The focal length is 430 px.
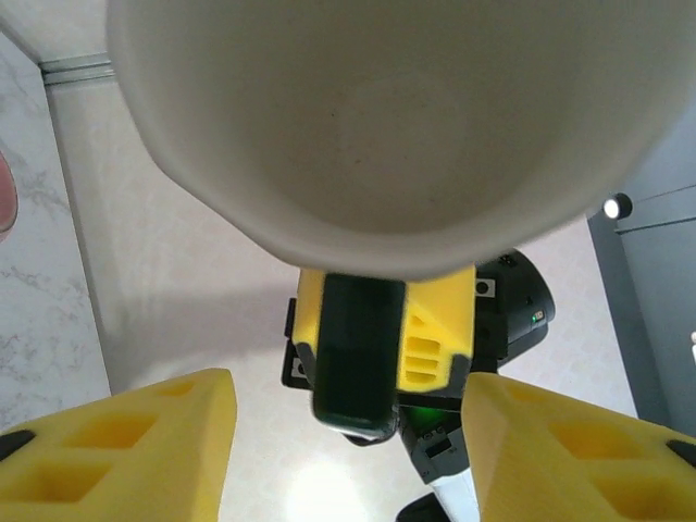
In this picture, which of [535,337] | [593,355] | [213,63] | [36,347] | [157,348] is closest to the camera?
[213,63]

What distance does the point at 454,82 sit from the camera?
0.383 ft

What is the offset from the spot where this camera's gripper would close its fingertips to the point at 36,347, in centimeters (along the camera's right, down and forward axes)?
(-34.9, 6.9, 37.8)

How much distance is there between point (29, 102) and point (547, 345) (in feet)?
3.165

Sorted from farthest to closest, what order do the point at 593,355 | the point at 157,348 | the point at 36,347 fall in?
1. the point at 593,355
2. the point at 157,348
3. the point at 36,347

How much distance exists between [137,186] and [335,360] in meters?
0.770

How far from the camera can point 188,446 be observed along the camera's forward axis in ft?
0.228

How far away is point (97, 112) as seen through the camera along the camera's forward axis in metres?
0.741

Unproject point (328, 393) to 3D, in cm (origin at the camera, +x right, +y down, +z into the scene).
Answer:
(-0.3, 2.4, 7.6)

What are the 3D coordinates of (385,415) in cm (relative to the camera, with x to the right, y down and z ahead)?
(0.7, 2.7, 7.4)

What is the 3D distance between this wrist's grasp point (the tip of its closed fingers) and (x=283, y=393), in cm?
69.7

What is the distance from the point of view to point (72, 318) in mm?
571

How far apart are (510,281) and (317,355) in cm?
20.7

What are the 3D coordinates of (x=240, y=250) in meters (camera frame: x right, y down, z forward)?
(-0.188, -0.015, 0.759)

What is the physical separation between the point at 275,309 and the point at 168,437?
0.707 m

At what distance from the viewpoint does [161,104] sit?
0.221 feet

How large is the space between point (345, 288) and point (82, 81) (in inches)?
34.07

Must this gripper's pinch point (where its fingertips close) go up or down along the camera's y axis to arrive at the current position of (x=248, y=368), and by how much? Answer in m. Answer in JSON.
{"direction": "down", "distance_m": 0.161}

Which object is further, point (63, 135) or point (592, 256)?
point (592, 256)

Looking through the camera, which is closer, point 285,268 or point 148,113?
point 148,113

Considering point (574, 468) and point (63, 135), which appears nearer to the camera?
point (574, 468)

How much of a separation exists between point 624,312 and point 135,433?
3016 mm

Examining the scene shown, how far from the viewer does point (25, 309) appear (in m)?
0.469

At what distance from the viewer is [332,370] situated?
7.6 cm

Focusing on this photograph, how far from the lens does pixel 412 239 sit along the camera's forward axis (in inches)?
2.68

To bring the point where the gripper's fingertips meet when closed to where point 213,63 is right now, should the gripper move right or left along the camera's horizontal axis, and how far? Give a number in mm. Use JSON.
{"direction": "left", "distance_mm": 27}

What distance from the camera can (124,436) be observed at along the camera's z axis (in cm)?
7.3
